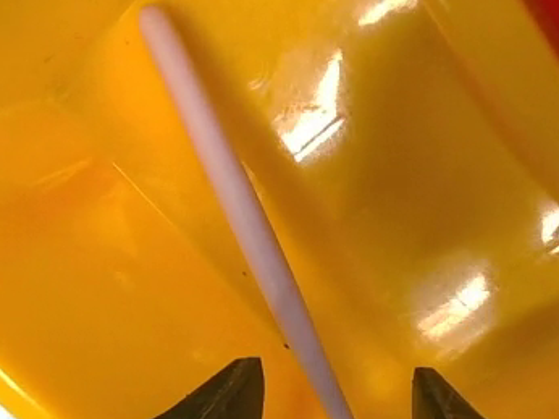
How distant is the orange-yellow bin at (84, 235) from the gripper fingertips (mm)? Leave out the unit. 73
so is the toothbrush at (238, 201) left of the tool tip or what
(yes/no) yes
What depth does the camera see the toothbrush at (238, 201) at (mm)? Leave out the unit. 154
